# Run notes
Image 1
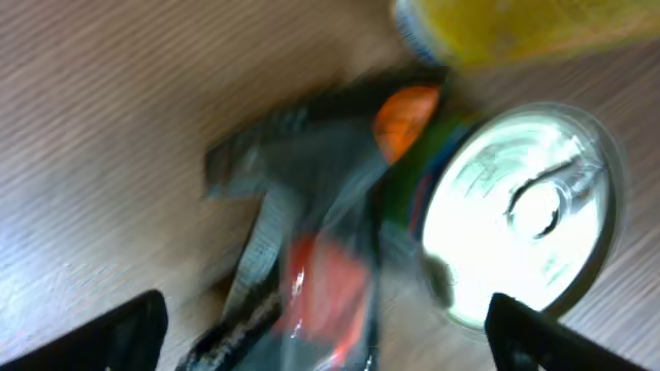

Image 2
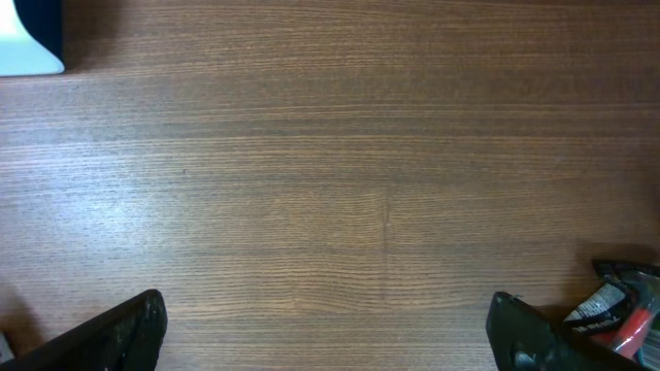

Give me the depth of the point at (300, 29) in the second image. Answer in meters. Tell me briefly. I'd estimate 0.294 m.
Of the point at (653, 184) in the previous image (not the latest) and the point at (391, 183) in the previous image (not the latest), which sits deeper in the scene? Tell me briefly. The more distant is the point at (653, 184) in the previous image (not the latest).
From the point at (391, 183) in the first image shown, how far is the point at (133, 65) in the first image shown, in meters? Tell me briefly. It's about 0.089 m.
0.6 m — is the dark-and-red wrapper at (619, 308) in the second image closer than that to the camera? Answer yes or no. yes
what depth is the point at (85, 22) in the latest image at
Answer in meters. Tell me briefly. Estimated at 0.294 m.
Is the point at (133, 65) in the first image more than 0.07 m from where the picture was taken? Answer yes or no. yes
